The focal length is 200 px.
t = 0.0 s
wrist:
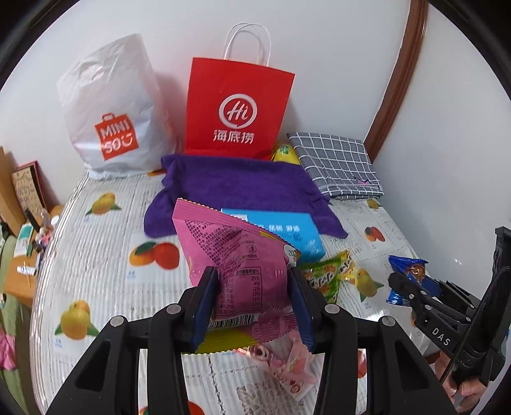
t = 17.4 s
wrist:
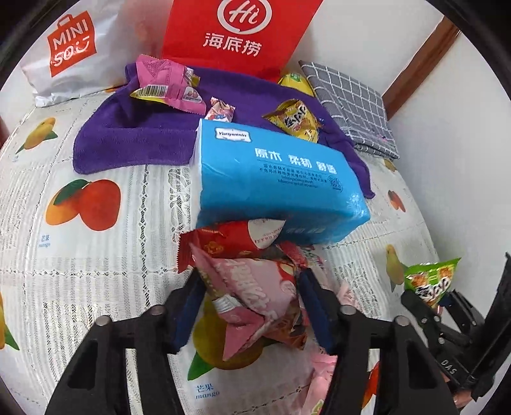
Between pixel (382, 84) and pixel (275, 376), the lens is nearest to pixel (275, 376).
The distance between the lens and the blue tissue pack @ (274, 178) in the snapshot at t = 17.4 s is 127 mm.
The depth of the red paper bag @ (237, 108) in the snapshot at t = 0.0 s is 378 mm.
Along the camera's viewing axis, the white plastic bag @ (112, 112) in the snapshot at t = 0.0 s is 260 mm out.
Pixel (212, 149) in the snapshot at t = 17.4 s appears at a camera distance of 122 mm.
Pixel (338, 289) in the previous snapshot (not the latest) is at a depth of 265 mm.
